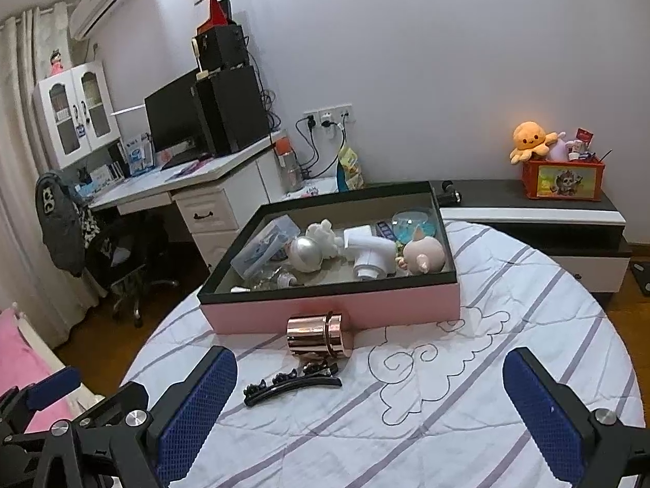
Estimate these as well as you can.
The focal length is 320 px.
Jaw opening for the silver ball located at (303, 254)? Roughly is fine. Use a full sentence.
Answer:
The physical width of the silver ball located at (303, 254) comes out to 2 inches.
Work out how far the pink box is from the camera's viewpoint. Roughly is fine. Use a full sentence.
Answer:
From where the picture was taken, the pink box is about 12 inches away.
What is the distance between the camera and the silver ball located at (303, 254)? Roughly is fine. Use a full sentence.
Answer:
From where the picture was taken, the silver ball located at (303, 254) is about 15 inches away.
